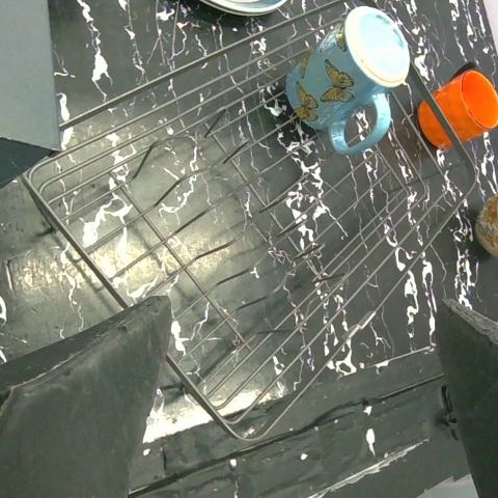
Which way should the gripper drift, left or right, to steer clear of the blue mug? Left.
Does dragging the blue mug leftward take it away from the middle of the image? No.
